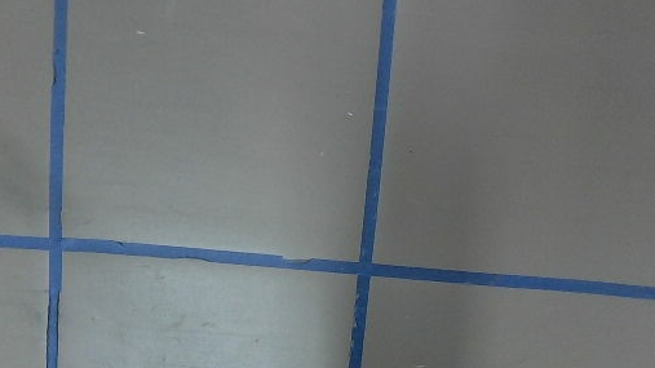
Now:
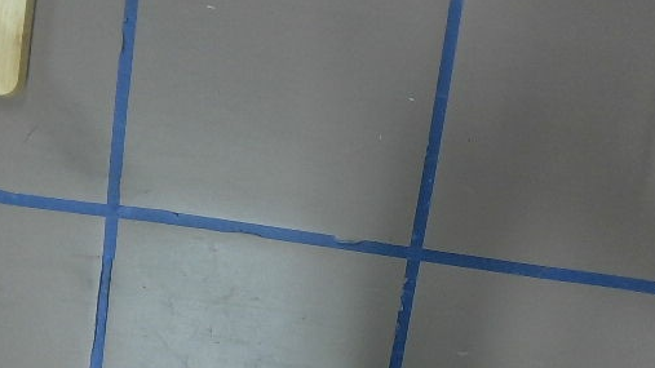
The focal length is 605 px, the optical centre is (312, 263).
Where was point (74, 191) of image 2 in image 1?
[15, 226]
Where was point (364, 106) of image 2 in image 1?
[303, 123]
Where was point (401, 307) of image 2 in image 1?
[354, 324]
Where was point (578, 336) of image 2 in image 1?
[534, 342]
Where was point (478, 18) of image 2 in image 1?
[412, 28]
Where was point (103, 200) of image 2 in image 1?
[46, 234]
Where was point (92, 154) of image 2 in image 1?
[31, 187]
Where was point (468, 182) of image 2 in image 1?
[413, 194]
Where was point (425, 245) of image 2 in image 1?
[374, 260]
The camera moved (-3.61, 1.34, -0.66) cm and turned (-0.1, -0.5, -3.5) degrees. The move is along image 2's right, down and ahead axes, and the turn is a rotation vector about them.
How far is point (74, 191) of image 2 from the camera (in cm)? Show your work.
In image 1: (15, 226)
Lens distortion: small
Corrected for the turn = (15, 226) rotated by (0.1, 0.5, 3.5) degrees = (24, 207)
Parallax in x = 24 - 74 = -50 px
Pixels from centre = 24 - 312 = -288 px
Depth = (focal length * move right - pixels from centre * move ahead) / parallax = (605 * (-3.61) - (-288) * (-0.66)) / (-50) = (-2184.05 - 190.08) / (-50) = -2374.13 / (-50) = 47.5 cm
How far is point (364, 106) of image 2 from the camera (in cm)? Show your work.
In image 1: (303, 123)
Lens distortion: small
Corrected for the turn = (303, 123) rotated by (0.1, 0.5, 3.5) degrees = (317, 122)
Parallax in x = 317 - 364 = -47 px
Pixels from centre = 317 - 312 = 5 px
Depth = (focal length * move right - pixels from centre * move ahead) / parallax = (605 * (-3.61) - 5 * (-0.66)) / (-47) = (-2184.05 - (-3.3)) / (-47) = -2180.75 / (-47) = 46.4 cm
